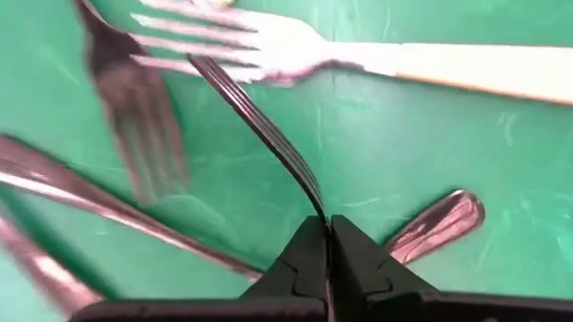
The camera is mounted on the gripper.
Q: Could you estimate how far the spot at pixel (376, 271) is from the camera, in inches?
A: Along the camera's viewing axis, the spot at pixel (376, 271) is 2.7 inches out.
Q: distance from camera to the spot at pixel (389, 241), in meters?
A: The spot at pixel (389, 241) sits 0.142 meters from the camera.
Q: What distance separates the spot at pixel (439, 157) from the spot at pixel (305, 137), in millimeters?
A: The actual distance between the spot at pixel (439, 157) and the spot at pixel (305, 137) is close to 55 millimeters.
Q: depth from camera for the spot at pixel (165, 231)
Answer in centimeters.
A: Looking through the camera, the spot at pixel (165, 231) is about 14.3 centimeters away.
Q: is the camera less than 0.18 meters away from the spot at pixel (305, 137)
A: Yes
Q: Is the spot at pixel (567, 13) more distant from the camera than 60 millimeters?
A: Yes
